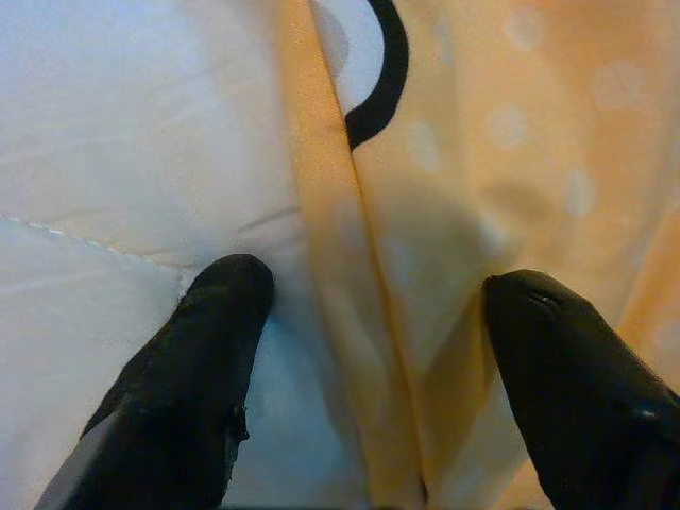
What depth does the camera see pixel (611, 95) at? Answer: ~97 mm
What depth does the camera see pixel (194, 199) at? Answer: ~94 mm
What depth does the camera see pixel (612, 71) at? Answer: ~96 mm
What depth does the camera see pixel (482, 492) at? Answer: ~104 mm
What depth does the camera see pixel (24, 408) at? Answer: ~92 mm
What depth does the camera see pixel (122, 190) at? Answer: ~92 mm
